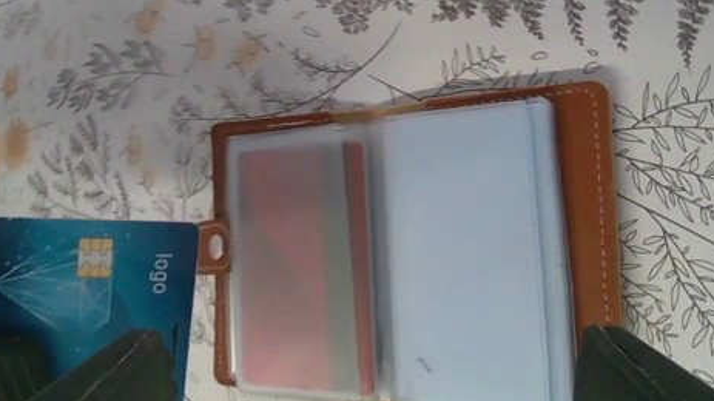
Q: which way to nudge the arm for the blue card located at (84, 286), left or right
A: For the blue card located at (84, 286), it's left.
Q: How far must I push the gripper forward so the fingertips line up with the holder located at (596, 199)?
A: 8.8 centimeters from the fingertips.
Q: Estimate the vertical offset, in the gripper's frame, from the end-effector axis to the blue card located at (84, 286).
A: Go 4.0 centimeters down.
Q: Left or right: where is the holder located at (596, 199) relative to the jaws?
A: I'd say right.
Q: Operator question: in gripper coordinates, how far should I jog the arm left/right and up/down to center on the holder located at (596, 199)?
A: Go 5.9 centimeters right and 2.5 centimeters down.
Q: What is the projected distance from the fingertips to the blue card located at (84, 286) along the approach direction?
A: Around 6.4 centimeters to go.
